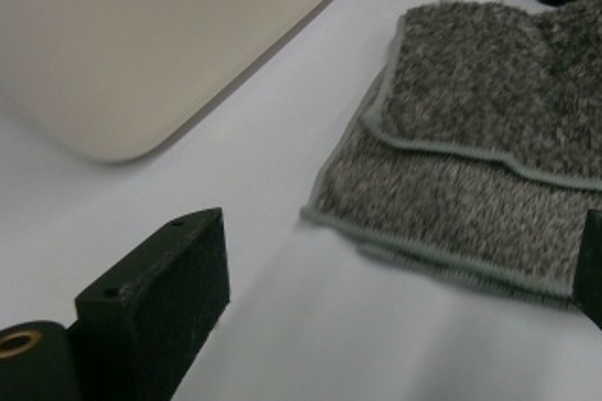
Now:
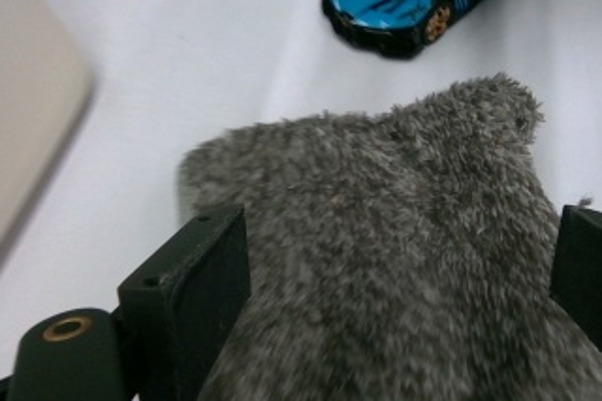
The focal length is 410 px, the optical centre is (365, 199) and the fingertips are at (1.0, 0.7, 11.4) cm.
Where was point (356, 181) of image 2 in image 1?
[508, 41]
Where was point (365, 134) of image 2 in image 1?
[523, 17]
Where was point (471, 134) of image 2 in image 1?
[591, 22]
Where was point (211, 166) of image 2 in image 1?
[422, 17]
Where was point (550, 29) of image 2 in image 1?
out of view
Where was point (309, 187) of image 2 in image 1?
[478, 38]
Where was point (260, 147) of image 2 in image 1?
[456, 11]
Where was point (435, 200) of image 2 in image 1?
[555, 63]
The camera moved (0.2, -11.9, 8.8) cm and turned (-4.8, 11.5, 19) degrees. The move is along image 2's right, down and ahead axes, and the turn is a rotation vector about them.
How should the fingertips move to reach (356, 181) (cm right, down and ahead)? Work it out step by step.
In image 1: (508, 41)
Lens distortion: small
With the camera's turn undone = (508, 41) rotated by (4.8, -11.5, -19) degrees = (362, -18)
Parallax in y = -18 - 181 = -199 px
Pixels from centre = -18 - 199 = -217 px
Depth = (focal length * move down - pixels from centre * move ahead) / parallax = (410 * (-11.9) - (-217) * 8.8) / (-199) = (-4879 - (-1909.6)) / (-199) = -2969.4 / (-199) = 14.9 cm
Right of the camera = (x - centre x) * depth / focal length = (356 - 365) * 14.9 / 410 = -0.3 cm
Down from the camera = (y - centre y) * depth / focal length = (181 - 199) * 14.9 / 410 = -0.7 cm
From the fingertips = (right, down, depth) - fingertips = (-0.3, -0.7, 14.9) - (1.0, 0.7, 11.4) = (-1.3, -1.4, 3.5) cm
If I closed now, would that point be between the fingertips? no
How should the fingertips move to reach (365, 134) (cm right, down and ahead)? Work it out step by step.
In image 1: (523, 17)
Lens distortion: small
With the camera's turn undone = (523, 17) rotated by (4.8, -11.5, -19) degrees = (368, -46)
Parallax in y = -46 - 134 = -180 px
Pixels from centre = -46 - 199 = -245 px
Depth = (focal length * move down - pixels from centre * move ahead) / parallax = (410 * (-11.9) - (-245) * 8.8) / (-180) = (-4879 - (-2156)) / (-180) = -2723 / (-180) = 15.1 cm
Right of the camera = (x - centre x) * depth / focal length = (365 - 365) * 15.1 / 410 = 0.0 cm
Down from the camera = (y - centre y) * depth / focal length = (134 - 199) * 15.1 / 410 = -2.4 cm
From the fingertips = (right, down, depth) - fingertips = (0.0, -2.4, 15.1) - (1.0, 0.7, 11.4) = (-1.0, -3.1, 3.7) cm
If I closed now, would that point be between the fingertips? no
